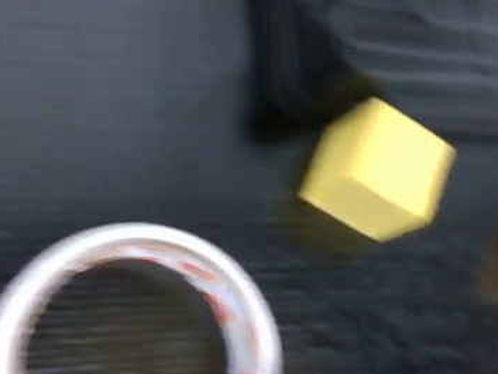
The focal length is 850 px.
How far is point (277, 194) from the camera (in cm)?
35.6
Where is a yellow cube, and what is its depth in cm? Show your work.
Pixel: (375, 168)
Opposite edges: (348, 226), (411, 119)
Size in the image = sqrt((411 - 348)^2 + (226 - 119)^2) = 124 px
Actual size: about 5.3 cm
Depth = focal length * actual size / size in the image = 850 * 5.3 / 124 = 36.3 cm
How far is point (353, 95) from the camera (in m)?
0.35
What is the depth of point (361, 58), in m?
0.37
